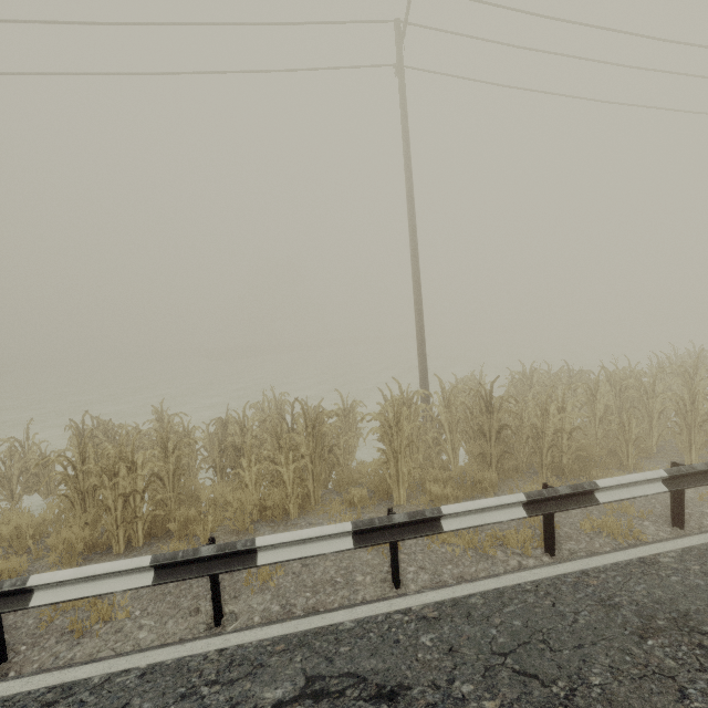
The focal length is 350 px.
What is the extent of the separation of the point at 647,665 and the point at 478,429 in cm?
398

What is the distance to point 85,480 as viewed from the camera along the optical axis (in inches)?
216

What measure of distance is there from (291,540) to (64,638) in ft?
8.78

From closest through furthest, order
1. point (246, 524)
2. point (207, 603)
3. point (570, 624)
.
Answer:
point (570, 624), point (207, 603), point (246, 524)

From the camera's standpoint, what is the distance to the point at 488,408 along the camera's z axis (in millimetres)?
6758

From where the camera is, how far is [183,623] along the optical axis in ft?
12.6

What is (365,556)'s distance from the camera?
188 inches

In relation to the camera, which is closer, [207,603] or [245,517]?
[207,603]

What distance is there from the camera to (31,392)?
32875 mm

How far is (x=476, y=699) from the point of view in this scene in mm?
2668

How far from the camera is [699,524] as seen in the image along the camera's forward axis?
4.89 m

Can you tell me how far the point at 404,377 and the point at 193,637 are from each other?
2192 cm

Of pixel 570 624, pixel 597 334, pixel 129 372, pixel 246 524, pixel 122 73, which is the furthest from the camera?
pixel 597 334

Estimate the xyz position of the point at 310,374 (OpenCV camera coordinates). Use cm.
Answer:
(-390, 183, 3161)

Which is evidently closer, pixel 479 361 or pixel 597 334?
pixel 479 361

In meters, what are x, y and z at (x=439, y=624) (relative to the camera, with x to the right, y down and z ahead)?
(0.82, 2.60, 3.41)

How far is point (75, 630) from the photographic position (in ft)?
12.2

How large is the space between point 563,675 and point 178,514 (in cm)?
523

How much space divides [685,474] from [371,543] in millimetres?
4102

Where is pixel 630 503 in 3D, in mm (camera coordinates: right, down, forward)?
(4383, 2380, 5621)

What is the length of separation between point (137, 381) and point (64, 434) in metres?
21.4

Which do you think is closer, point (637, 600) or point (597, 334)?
point (637, 600)
